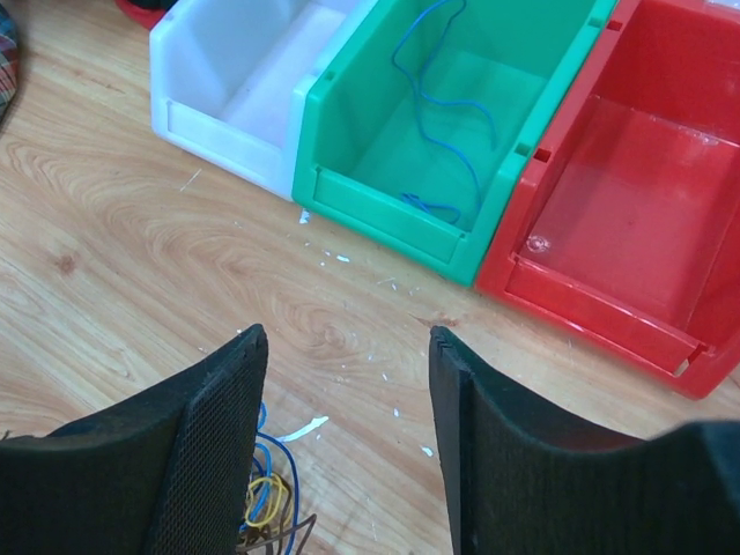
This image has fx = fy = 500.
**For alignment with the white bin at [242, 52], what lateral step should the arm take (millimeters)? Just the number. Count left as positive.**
89

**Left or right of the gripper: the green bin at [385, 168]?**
right

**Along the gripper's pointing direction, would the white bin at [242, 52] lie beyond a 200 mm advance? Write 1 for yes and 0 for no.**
1

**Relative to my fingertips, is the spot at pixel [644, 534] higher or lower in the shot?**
lower

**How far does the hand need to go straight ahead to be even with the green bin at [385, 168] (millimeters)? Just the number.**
189

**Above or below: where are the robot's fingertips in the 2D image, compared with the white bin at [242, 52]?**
below

